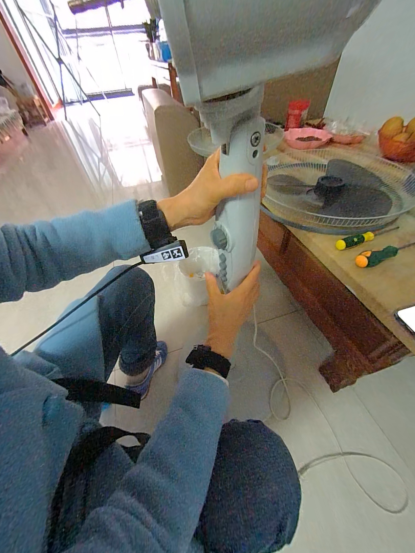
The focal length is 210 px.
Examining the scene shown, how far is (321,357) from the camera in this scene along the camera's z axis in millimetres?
786

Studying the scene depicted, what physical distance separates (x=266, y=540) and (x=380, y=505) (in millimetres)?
584

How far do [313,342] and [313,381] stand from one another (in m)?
0.14

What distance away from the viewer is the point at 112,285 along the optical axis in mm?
461

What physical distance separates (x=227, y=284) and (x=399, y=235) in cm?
48.7

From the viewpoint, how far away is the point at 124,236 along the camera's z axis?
0.922 ft

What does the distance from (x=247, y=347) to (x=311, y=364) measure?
0.25 m

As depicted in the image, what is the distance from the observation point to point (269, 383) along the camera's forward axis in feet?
2.36

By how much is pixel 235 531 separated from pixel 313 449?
54.3cm

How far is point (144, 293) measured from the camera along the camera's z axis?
50.6 centimetres

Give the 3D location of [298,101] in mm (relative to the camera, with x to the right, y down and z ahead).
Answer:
(451, -864, 1029)

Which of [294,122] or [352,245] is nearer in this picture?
[352,245]

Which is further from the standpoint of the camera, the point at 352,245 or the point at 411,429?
the point at 411,429

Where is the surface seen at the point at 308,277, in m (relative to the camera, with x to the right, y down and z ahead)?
(0.329, 0.004, 0.677)

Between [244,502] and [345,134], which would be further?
[345,134]

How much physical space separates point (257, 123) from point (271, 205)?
1.451 ft

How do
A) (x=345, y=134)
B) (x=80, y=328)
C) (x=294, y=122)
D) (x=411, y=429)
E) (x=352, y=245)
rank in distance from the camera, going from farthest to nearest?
(x=294, y=122) > (x=345, y=134) > (x=411, y=429) > (x=352, y=245) > (x=80, y=328)

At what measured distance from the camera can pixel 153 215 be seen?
0.28 m

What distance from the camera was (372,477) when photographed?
57.2cm

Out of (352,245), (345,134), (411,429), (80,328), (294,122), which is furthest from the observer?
(294,122)

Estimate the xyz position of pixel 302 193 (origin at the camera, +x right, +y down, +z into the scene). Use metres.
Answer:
(0.305, -0.266, 0.669)

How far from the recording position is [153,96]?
1.41 metres

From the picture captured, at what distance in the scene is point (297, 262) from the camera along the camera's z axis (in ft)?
2.33
